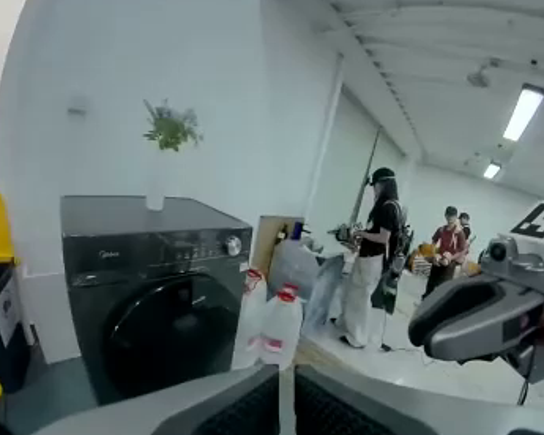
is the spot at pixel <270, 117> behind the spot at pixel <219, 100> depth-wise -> yes
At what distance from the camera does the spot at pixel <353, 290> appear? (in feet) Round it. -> roughly 6 ft
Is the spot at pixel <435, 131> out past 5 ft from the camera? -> yes
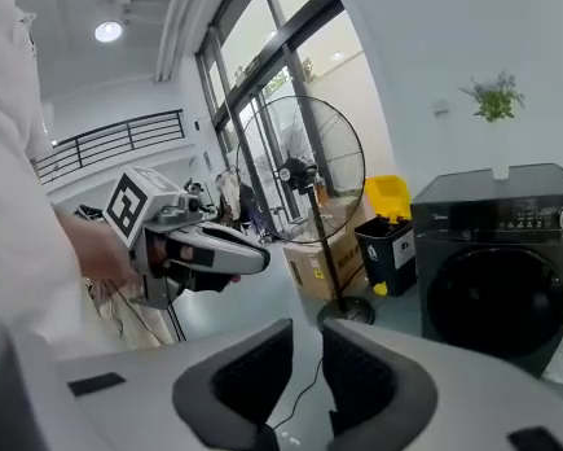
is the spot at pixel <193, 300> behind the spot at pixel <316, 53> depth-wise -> yes
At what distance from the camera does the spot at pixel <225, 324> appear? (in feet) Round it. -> roughly 6 ft
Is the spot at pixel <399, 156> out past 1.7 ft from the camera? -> yes
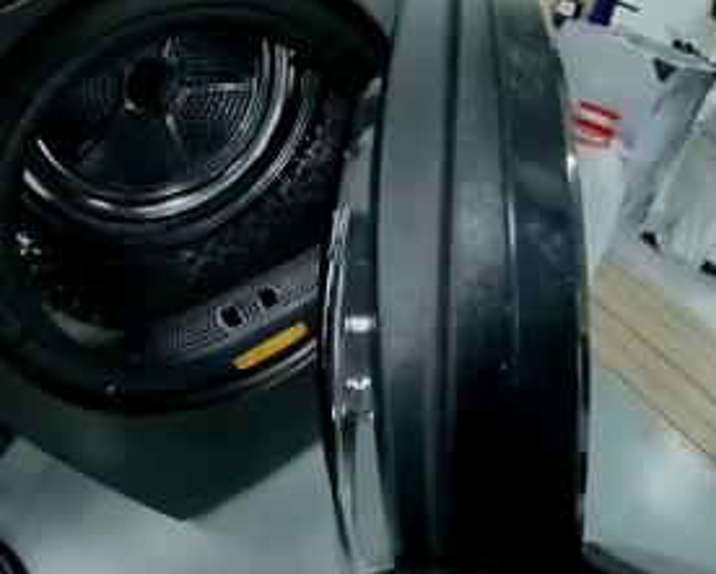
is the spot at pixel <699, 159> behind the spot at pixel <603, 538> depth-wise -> yes
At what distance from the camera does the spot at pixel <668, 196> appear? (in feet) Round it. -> roughly 4 ft
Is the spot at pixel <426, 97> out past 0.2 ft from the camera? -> yes
